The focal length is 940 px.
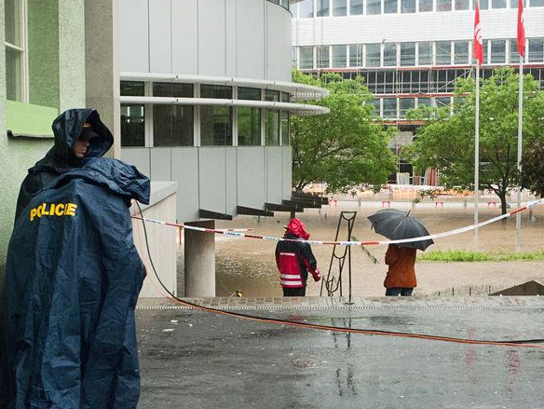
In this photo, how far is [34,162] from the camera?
246 inches

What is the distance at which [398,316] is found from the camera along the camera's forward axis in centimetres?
961

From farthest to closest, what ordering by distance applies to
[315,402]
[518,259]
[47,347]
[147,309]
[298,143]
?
[298,143] > [518,259] > [147,309] > [315,402] > [47,347]

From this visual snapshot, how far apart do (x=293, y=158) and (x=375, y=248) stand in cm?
1367

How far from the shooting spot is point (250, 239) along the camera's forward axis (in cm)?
4046

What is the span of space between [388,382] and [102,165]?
300 centimetres

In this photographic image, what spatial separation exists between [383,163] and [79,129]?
46392 millimetres

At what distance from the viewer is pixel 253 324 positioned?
9129 mm

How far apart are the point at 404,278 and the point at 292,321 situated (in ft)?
13.3

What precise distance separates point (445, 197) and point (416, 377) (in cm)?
6295

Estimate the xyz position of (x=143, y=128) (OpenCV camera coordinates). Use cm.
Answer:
(-303, -181, 2224)

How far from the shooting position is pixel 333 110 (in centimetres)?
5011

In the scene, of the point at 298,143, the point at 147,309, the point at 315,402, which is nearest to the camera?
the point at 315,402

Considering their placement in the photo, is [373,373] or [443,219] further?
[443,219]

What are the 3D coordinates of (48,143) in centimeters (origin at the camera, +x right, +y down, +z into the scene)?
(-158, -43, 668)

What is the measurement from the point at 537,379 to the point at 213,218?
55.1 ft

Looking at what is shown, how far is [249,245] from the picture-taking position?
3811 cm

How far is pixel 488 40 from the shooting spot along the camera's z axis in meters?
74.6

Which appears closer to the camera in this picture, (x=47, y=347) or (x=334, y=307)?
(x=47, y=347)

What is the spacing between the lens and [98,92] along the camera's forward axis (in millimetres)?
12230

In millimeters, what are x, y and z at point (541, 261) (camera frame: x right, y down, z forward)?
(8411, 1772, 29230)

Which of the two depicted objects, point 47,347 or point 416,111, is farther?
point 416,111

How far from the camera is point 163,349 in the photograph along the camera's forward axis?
793 centimetres
